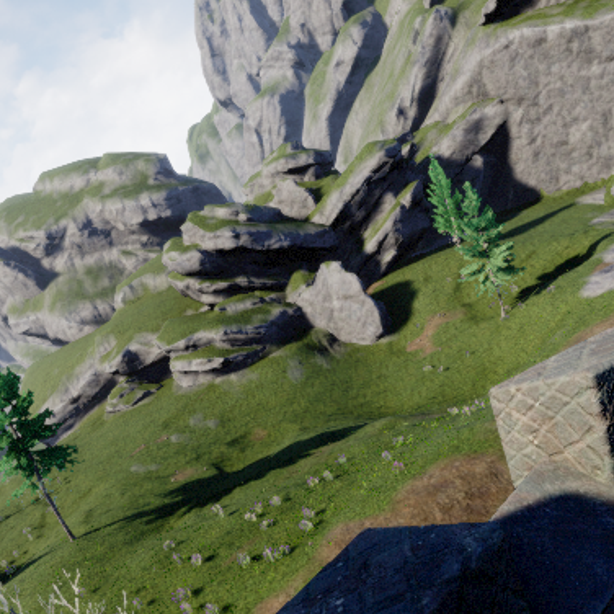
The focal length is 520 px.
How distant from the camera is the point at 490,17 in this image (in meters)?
65.6

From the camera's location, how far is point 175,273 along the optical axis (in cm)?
6060

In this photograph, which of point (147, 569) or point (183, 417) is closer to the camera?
point (147, 569)

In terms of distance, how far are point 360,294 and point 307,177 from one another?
21.3 metres

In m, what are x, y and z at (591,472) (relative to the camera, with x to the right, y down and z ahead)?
(2.17, 1.32, 4.35)

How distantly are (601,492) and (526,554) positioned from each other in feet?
2.69

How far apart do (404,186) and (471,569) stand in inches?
2410

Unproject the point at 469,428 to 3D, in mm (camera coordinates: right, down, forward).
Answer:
(6867, 5425, 23695)

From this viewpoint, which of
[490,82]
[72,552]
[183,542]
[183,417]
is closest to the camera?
[183,542]

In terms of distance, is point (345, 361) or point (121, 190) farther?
point (121, 190)

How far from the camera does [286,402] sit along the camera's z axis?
45242 millimetres

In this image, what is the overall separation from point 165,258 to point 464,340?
31633 millimetres

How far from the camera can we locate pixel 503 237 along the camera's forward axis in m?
58.5

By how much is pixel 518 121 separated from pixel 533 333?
3440cm

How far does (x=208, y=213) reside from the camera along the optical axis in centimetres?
5835

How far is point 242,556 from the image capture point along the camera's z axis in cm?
2094

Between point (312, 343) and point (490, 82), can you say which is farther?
point (490, 82)

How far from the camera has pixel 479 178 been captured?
221 feet

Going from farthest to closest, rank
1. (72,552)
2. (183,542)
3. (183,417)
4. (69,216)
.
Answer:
(69,216)
(183,417)
(72,552)
(183,542)

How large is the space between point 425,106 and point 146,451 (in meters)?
59.2

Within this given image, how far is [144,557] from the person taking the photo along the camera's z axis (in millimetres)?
24829

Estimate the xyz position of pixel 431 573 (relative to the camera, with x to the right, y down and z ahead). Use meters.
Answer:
(0.65, 1.42, 2.75)

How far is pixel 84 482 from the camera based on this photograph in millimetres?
39820
